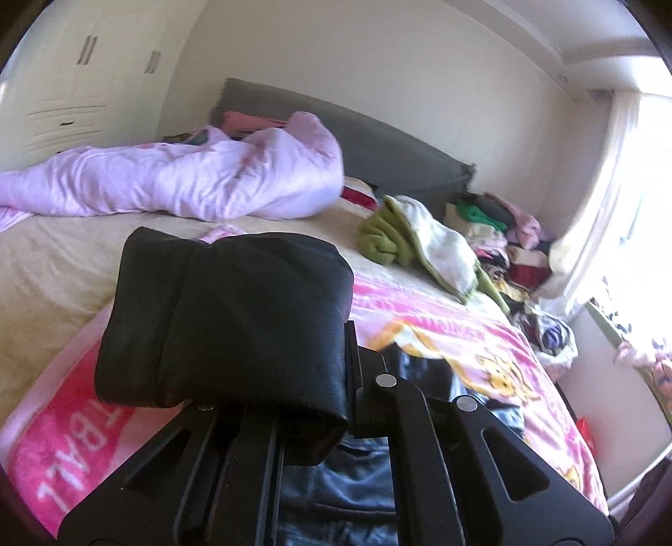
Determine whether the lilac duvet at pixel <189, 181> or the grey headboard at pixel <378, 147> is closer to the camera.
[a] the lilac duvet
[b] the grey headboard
[a]
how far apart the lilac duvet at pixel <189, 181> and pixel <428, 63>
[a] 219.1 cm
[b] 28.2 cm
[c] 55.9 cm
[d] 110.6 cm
[a]
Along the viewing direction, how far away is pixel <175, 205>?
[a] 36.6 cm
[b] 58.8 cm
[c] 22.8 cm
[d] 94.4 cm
[b]
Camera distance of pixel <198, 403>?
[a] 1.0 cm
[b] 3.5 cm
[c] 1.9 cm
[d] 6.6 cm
[d]
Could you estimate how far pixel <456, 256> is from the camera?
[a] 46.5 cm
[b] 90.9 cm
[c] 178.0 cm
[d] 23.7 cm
[b]
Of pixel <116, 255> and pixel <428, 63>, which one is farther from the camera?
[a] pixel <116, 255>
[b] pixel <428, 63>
[b]
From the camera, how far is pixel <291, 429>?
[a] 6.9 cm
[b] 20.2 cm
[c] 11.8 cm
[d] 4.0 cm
[a]
